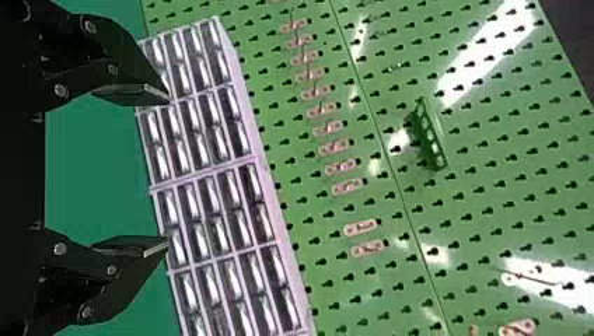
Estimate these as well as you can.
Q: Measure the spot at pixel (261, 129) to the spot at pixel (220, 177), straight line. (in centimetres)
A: 22.2
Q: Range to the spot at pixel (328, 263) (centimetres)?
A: 69.3
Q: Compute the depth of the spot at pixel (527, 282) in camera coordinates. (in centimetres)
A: 65.1
